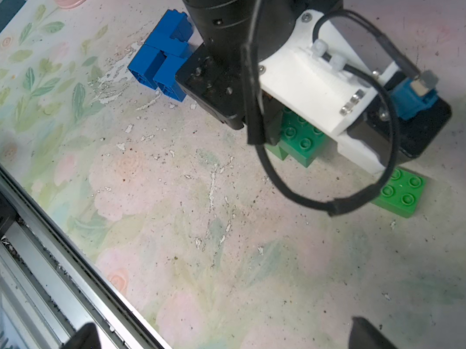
left/right shift for the square green brick at (400, 193) = Right 0.155 meters.
the square green brick at (400, 193) forward distance from tips along the gripper's axis = 0.153 meters.
